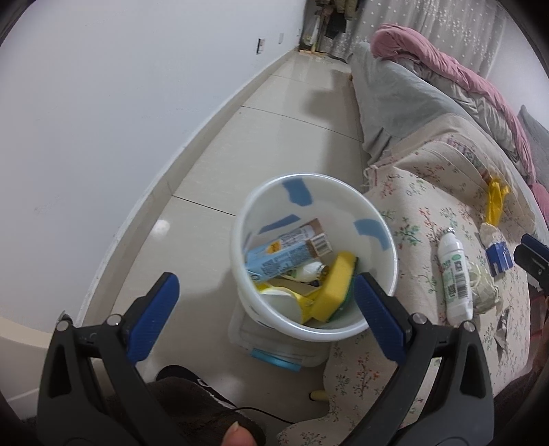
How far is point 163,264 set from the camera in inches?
18.00

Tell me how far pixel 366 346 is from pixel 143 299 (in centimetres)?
24.4

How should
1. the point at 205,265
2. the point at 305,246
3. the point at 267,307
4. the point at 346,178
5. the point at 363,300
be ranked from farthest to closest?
the point at 346,178, the point at 205,265, the point at 305,246, the point at 267,307, the point at 363,300

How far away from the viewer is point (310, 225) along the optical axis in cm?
29.0

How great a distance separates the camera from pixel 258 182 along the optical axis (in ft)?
2.083

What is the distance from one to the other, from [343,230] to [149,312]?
0.264 m

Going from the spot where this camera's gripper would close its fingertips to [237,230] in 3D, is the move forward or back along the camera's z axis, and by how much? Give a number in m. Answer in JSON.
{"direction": "forward", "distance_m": 0.055}

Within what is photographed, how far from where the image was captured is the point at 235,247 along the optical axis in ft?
0.582

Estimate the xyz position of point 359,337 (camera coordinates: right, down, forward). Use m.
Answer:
(0.120, 0.155, 0.220)

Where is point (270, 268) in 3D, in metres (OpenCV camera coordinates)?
(0.006, 0.068, 0.275)

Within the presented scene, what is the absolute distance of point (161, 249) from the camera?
47.7 centimetres

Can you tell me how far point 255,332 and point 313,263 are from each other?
148 mm

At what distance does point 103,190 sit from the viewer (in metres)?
0.308

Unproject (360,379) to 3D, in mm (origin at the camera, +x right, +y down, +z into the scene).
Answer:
(111, 192, 175)

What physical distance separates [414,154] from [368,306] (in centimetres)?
29.4

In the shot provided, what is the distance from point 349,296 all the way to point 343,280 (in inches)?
1.14

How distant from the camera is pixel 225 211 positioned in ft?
1.845

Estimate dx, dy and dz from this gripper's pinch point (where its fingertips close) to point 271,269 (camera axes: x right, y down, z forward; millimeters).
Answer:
(8, 35, 144)

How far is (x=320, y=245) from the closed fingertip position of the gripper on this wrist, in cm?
15.1

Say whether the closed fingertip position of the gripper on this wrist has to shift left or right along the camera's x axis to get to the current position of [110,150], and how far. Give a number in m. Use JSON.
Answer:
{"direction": "left", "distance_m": 0.282}

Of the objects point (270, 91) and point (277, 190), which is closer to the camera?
point (277, 190)

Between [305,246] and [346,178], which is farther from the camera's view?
[346,178]

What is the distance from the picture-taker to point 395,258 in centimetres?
20.2

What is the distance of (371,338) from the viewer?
195 mm

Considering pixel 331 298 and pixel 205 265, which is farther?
pixel 205 265

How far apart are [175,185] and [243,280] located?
1.613ft

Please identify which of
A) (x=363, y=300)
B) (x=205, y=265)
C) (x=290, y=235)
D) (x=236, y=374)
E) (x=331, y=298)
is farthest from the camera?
(x=205, y=265)
